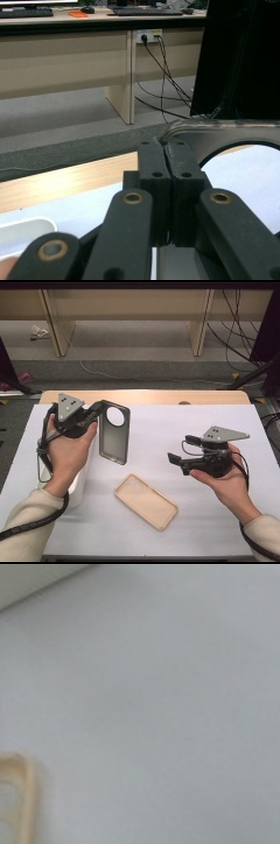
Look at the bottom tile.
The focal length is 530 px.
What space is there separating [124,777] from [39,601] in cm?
16.1

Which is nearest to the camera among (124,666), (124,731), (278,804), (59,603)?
(278,804)

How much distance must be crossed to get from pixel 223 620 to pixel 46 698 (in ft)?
0.407

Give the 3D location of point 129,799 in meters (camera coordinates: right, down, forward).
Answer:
(-0.005, 0.045, 0.259)

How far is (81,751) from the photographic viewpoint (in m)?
0.280

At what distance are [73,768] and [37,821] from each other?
0.106 feet

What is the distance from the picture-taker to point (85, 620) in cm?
35.0

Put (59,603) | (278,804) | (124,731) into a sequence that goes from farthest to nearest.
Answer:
(59,603) > (124,731) > (278,804)

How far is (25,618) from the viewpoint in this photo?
1.170 feet

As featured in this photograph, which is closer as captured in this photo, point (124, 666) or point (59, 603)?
point (124, 666)

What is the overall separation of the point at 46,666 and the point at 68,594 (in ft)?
0.241

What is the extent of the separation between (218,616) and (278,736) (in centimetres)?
10.3

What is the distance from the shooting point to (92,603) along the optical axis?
362 millimetres

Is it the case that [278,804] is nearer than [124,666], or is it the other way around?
[278,804]

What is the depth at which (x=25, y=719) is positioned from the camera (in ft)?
0.974

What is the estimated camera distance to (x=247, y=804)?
252mm

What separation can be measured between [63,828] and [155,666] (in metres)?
0.112

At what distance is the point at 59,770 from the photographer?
27.2 centimetres

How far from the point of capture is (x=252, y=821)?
0.809 ft

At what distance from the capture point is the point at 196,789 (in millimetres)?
259

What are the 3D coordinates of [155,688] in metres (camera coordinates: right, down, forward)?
(0.009, -0.010, 0.305)

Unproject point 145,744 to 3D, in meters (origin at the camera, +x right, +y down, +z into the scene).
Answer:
(0.003, 0.020, 0.279)

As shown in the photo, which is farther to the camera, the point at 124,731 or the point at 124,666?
the point at 124,666
